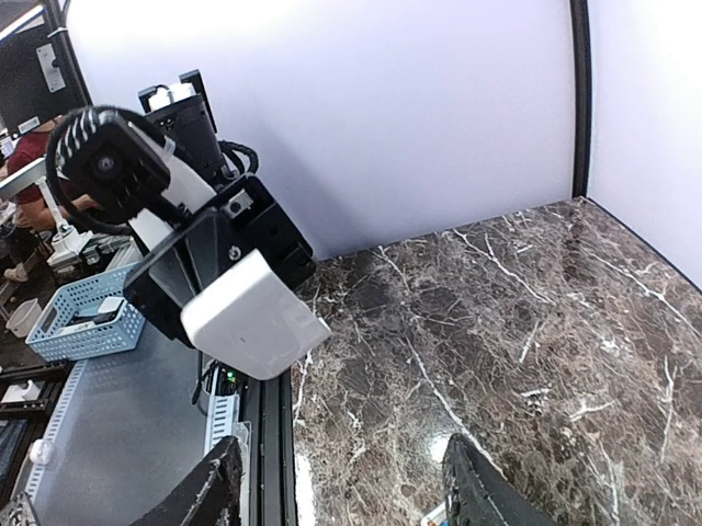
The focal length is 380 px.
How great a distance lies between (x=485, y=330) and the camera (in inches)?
20.64

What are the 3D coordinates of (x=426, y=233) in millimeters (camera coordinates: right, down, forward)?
(187, -66, 808)

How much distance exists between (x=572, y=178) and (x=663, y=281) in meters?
0.390

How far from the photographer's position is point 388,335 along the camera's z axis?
1.851 feet

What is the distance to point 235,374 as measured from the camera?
21.57 inches

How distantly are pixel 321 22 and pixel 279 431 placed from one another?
650mm

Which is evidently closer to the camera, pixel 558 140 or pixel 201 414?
pixel 201 414

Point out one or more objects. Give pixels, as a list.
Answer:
- blue basket (82, 318)

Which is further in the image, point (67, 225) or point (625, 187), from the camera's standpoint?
point (67, 225)

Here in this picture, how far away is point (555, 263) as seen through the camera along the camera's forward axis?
60.1cm

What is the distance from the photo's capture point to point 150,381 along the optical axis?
577 millimetres

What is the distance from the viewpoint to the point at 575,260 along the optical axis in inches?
23.34

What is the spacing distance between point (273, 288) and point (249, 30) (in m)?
0.613

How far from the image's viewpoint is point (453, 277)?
25.17 inches

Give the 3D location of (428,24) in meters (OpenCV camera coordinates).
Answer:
(0.160, -0.436, 0.577)

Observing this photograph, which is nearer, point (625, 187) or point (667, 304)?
point (667, 304)

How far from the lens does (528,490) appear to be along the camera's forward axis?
32.1 centimetres

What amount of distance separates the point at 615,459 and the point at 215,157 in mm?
506
